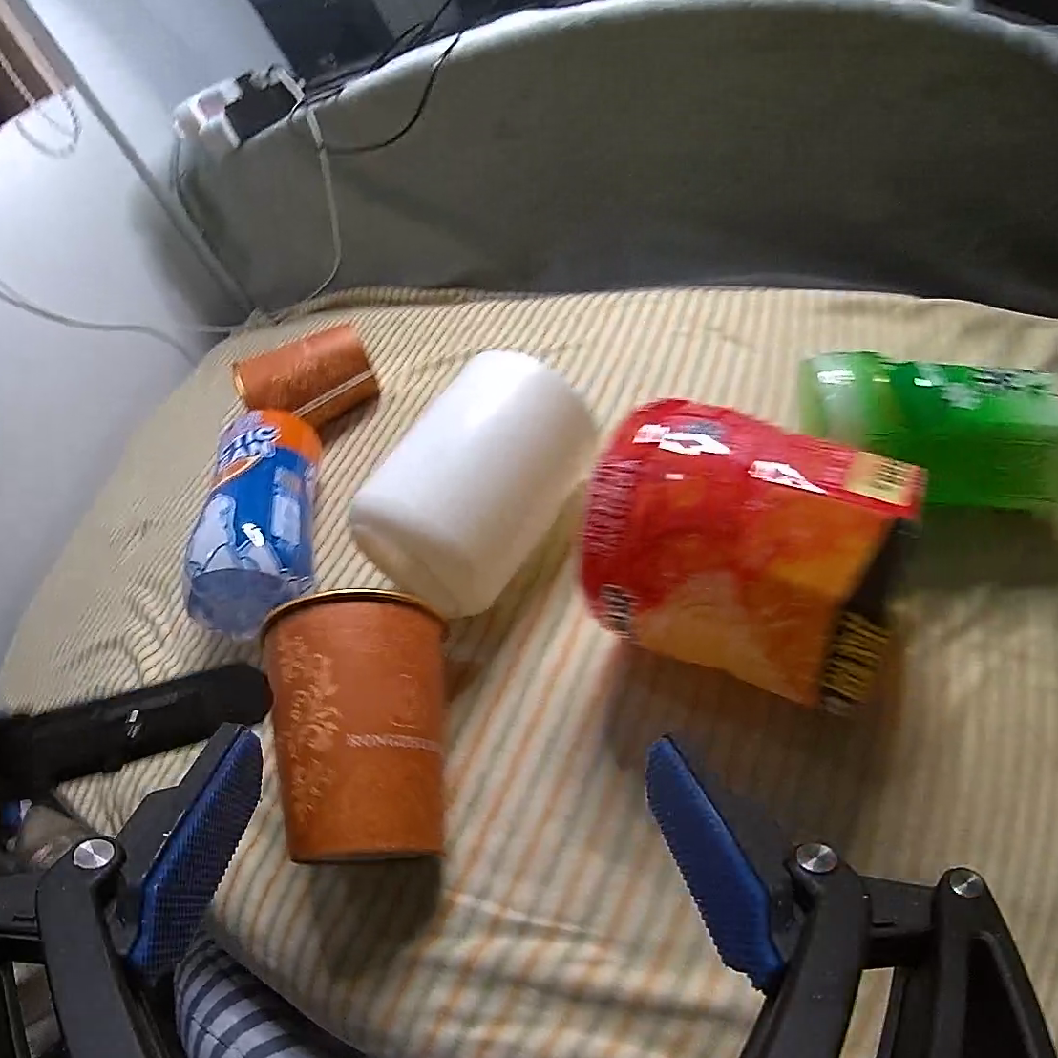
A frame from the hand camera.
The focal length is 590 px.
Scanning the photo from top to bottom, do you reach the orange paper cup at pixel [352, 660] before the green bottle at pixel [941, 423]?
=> no
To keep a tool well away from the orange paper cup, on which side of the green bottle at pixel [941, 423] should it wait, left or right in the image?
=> right
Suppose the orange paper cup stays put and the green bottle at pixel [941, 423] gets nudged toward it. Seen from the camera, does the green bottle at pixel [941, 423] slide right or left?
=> left
